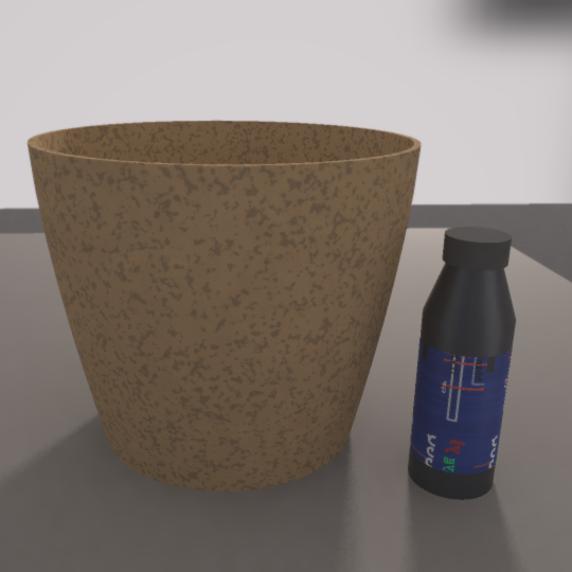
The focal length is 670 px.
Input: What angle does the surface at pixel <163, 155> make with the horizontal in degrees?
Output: 86°
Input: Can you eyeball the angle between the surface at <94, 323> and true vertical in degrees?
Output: 10°
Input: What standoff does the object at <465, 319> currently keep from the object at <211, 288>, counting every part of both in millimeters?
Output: 19 mm
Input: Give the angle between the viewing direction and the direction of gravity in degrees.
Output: 71°
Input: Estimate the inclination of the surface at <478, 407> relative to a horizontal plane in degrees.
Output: 90°
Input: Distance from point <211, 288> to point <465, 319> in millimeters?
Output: 118 mm
